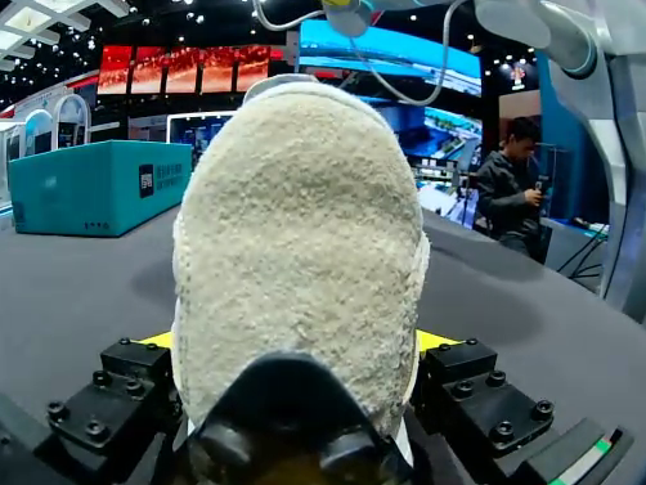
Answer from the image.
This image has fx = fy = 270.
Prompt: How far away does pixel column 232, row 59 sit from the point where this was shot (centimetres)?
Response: 445.2cm

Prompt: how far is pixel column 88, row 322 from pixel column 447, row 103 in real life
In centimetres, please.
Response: 347.4cm

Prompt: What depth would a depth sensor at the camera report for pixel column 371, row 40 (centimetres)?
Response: 226.3cm

